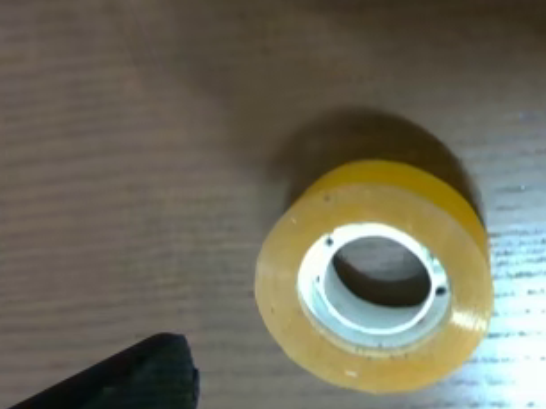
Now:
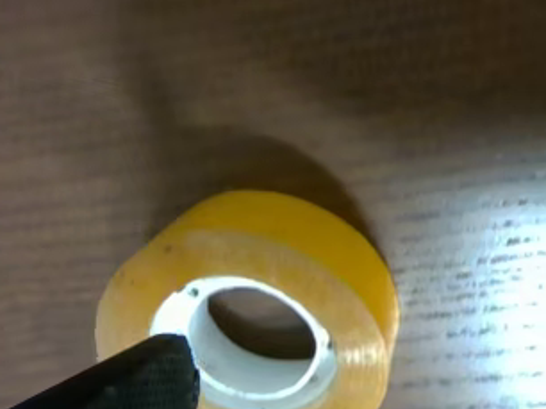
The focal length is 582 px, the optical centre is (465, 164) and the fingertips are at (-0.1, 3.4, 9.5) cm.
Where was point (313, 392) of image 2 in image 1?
[422, 329]
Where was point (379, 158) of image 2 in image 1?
[486, 138]
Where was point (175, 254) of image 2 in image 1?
[333, 202]
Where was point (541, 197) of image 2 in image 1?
out of view
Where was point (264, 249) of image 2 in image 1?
[407, 201]
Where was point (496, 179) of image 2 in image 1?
out of view
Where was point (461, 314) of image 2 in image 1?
[541, 275]
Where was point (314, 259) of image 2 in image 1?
[446, 212]
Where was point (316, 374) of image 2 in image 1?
[426, 315]
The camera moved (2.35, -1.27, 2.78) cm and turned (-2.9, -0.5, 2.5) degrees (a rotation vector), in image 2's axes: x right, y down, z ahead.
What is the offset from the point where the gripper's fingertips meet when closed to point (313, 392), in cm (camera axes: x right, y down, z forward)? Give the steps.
In image 1: (422, 329)
Lens distortion: small
Corrected for the turn = (422, 329) rotated by (2.9, 0.5, -2.5) degrees = (434, 299)
Parallax in x = 434 - 313 = 121 px
Pixels from centre = 434 - 465 = -31 px
Depth = (focal length * move right - pixels from centre * move ahead) / parallax = (582 * 2.35 - (-31) * 2.78) / 121 = (1367.7 - (-86.18)) / 121 = 1453.88 / 121 = 12.0 cm
Right of the camera = (x - centre x) * depth / focal length = (313 - 465) * 12.0 / 582 = -3.1 cm
Down from the camera = (y - centre y) * depth / focal length = (392 - 164) * 12.0 / 582 = 4.7 cm
From the fingertips = (right, down, depth) - fingertips = (-3.1, 4.7, 12.0) - (-0.1, 3.4, 9.5) = (-3.0, 1.3, 2.5) cm
Between the fingers? no
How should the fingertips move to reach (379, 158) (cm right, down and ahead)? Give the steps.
In image 1: (486, 138)
Lens distortion: small
Corrected for the turn = (486, 138) rotated by (2.9, 0.5, -2.5) degrees = (489, 107)
Parallax in x = 489 - 379 = 110 px
Pixels from centre = 489 - 465 = 24 px
Depth = (focal length * move right - pixels from centre * move ahead) / parallax = (582 * 2.35 - 24 * 2.78) / 110 = (1367.7 - 66.72) / 110 = 1300.98 / 110 = 11.8 cm
Right of the camera = (x - centre x) * depth / focal length = (379 - 465) * 11.8 / 582 = -1.7 cm
Down from the camera = (y - centre y) * depth / focal length = (158 - 164) * 11.8 / 582 = -0.1 cm
From the fingertips = (right, down, depth) - fingertips = (-1.7, -0.1, 11.8) - (-0.1, 3.4, 9.5) = (-1.6, -3.5, 2.3) cm
Between the fingers? no
